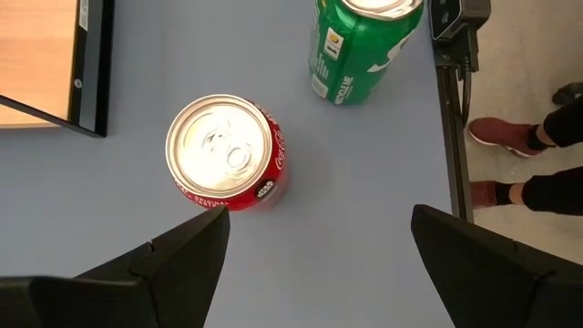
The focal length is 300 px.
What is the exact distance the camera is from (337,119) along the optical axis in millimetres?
276

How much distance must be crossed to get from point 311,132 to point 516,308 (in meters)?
0.222

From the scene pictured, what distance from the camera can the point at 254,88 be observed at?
0.279 meters

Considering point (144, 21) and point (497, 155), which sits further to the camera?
point (497, 155)

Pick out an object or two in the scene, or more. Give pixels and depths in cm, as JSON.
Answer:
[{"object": "green can", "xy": [358, 41], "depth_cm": 17.4}, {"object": "blue table", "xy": [365, 210], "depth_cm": 26.5}, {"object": "red can", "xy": [228, 152], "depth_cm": 14.6}]

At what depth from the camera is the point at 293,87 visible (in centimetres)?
28.0

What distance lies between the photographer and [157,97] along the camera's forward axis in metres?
0.276

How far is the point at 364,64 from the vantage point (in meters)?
0.194

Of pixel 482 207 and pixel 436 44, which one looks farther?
pixel 482 207

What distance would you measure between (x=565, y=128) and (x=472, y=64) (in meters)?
1.105

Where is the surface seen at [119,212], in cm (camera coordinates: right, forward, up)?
(-15.5, 26.0, -4.1)

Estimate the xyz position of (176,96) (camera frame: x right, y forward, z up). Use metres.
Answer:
(-0.111, 0.277, 0.067)

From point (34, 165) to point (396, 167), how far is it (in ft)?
1.083

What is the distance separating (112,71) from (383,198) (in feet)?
0.925

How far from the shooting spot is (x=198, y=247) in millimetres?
79

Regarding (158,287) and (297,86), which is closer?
(158,287)

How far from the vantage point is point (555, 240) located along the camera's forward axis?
113.2 cm

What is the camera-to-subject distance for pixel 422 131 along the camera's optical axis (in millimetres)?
276
